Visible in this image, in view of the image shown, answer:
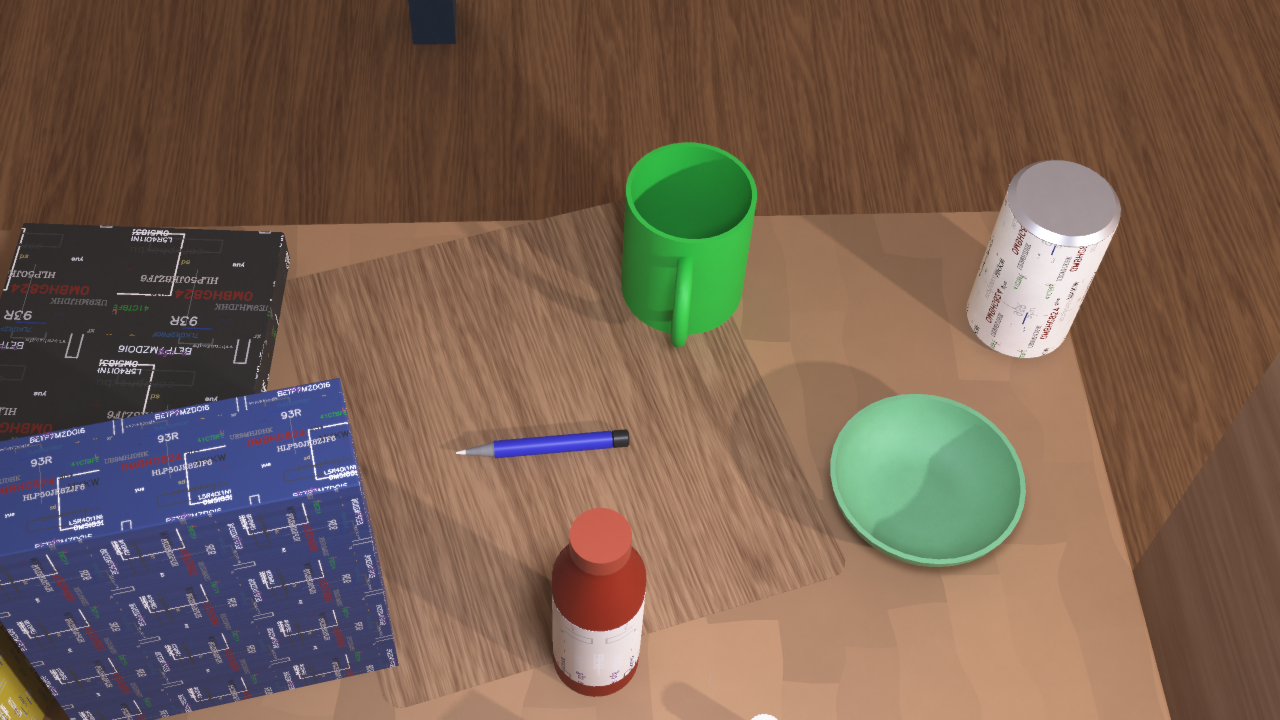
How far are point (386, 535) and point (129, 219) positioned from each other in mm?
1470

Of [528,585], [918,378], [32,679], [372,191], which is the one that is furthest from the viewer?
[372,191]

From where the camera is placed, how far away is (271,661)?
0.809 metres

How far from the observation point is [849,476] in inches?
36.16

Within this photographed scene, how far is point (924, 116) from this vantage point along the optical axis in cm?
239.0

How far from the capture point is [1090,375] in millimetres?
2128

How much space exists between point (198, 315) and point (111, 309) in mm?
53

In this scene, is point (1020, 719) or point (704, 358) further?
point (704, 358)

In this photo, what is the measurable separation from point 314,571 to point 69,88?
1832 mm

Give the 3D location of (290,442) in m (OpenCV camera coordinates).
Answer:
(-0.157, 0.037, 0.698)

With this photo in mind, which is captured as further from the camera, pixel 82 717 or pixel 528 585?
pixel 528 585

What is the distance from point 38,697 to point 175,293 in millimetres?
261

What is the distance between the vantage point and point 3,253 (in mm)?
1002

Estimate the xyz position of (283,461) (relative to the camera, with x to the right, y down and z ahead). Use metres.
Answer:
(-0.159, 0.045, 0.692)

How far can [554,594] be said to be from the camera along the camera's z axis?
0.778 m

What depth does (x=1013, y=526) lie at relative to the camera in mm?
881

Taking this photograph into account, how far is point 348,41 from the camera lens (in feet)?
7.975
